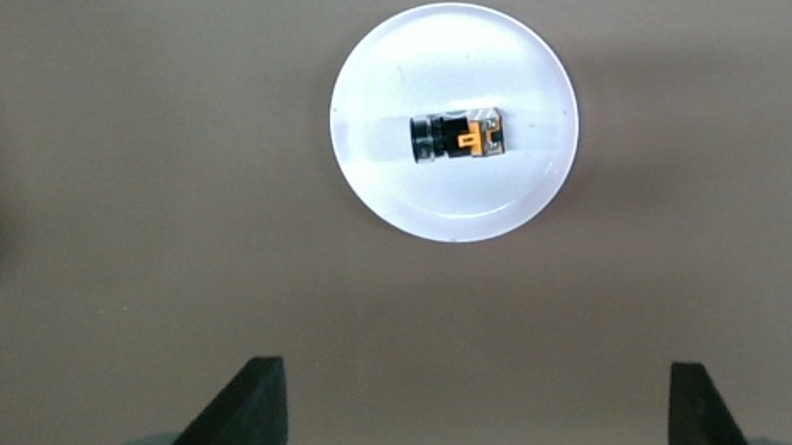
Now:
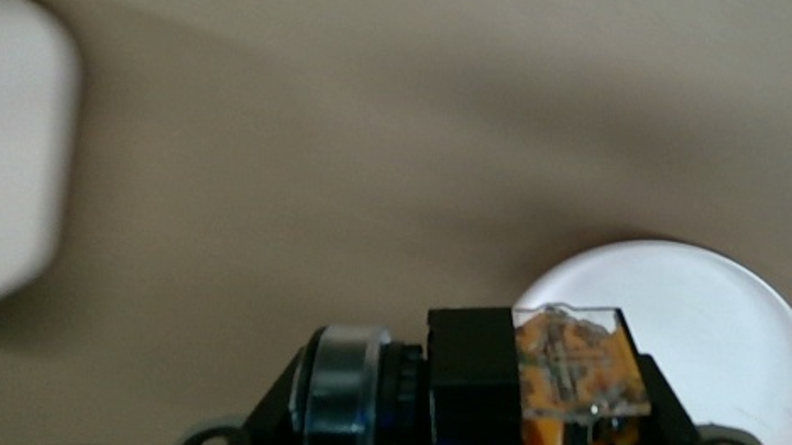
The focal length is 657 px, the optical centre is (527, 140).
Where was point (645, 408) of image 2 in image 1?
on the gripper
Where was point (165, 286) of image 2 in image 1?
[56, 194]
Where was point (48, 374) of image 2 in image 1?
out of view
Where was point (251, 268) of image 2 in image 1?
[117, 152]
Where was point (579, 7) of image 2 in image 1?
out of view
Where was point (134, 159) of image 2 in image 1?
out of view
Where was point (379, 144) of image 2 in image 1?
[176, 13]
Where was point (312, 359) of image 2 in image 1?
on the gripper
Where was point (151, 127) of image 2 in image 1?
out of view
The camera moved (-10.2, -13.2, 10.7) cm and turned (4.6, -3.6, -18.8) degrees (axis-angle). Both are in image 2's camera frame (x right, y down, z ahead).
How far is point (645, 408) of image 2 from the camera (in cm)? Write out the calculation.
In image 1: it moves with the camera, so can't triangulate
Depth: about 12.5 cm
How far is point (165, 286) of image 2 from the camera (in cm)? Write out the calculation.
In image 1: (56, 194)
Lens distortion: small
Corrected for the turn = (56, 194) rotated by (-4.6, 3.6, 18.8) degrees = (114, 101)
Shift in y = 101 - 286 = -185 px
Pixels from centre = 101 - 140 = -39 px
Depth = (focal length * move down - pixels from centre * move ahead) / shift = (657 * (-13.2) - (-39) * 10.7) / (-185) = (-8672.4 - (-417.3)) / (-185) = -8255.1 / (-185) = 44.6 cm
